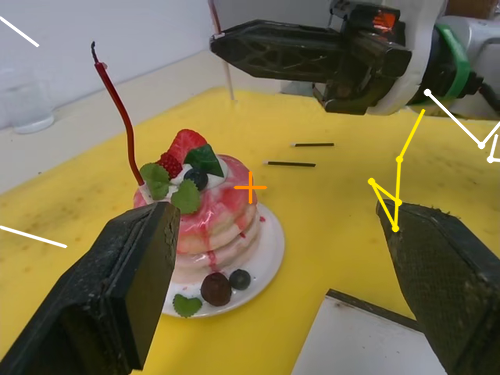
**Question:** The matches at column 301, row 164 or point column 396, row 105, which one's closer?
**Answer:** point column 396, row 105

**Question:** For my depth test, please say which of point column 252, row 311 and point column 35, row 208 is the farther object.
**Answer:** point column 35, row 208

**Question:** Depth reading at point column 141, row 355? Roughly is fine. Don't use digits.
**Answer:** three inches

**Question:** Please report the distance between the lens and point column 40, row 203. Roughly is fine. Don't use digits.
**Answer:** twelve inches

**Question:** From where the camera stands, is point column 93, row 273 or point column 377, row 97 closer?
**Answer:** point column 93, row 273

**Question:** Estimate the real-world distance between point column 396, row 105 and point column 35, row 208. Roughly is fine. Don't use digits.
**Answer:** thirteen inches

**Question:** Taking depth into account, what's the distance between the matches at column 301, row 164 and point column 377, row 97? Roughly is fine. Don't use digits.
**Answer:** six inches

